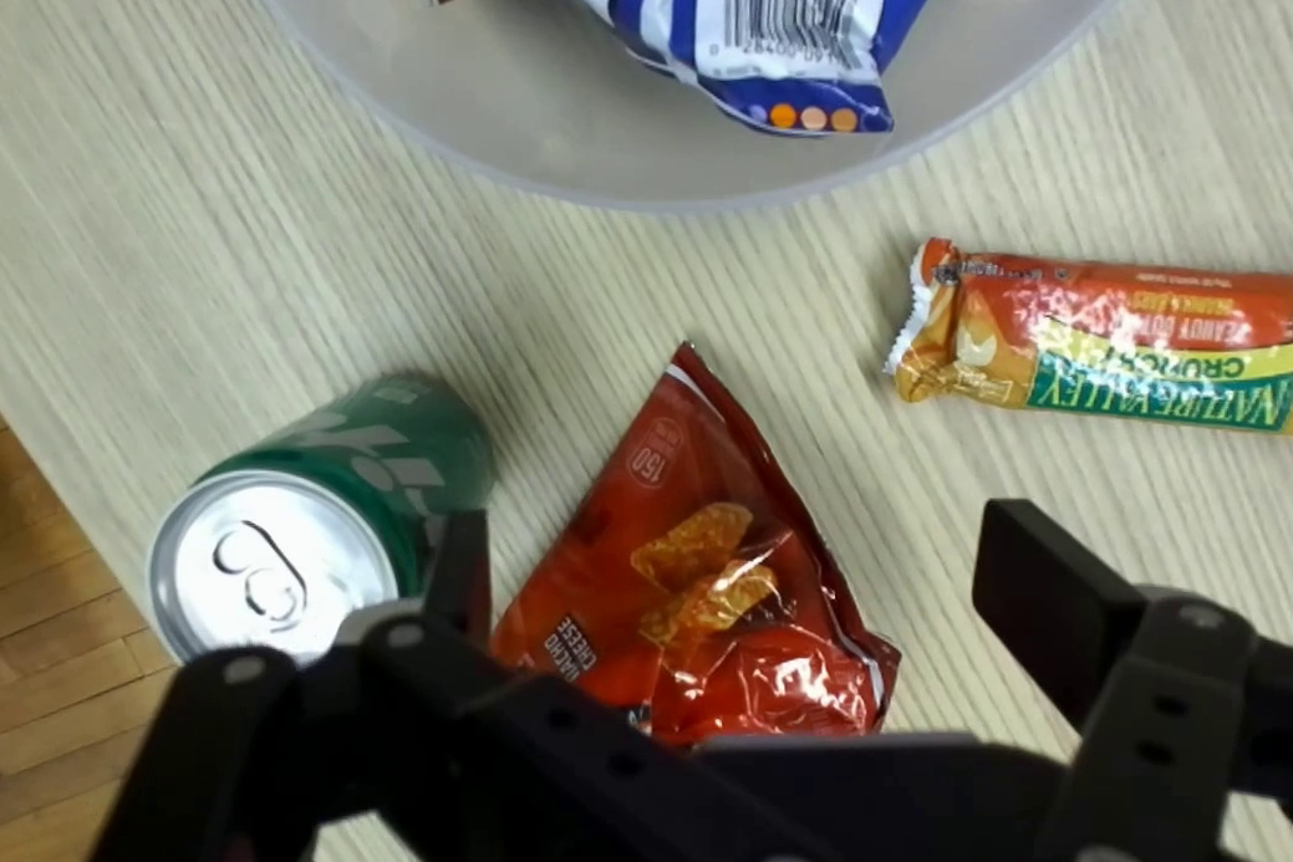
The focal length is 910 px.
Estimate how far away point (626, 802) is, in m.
0.077
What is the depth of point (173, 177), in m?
0.272
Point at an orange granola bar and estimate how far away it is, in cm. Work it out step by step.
Pixel: (1126, 350)
Edge pixels: (1117, 416), (1137, 266)
Size in the image = √((1137 - 1117)² + (416 - 266)²) = 151 px
Physical size ≈ 3.9 cm
Distance from the camera = focal length × physical size / size in the image = 910 × 3.9 / 151 = 23.5 cm
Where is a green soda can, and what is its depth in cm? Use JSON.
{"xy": [380, 459], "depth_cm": 20.3}
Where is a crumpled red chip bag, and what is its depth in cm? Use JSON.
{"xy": [692, 585], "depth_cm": 22.4}
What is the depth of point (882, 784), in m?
0.088
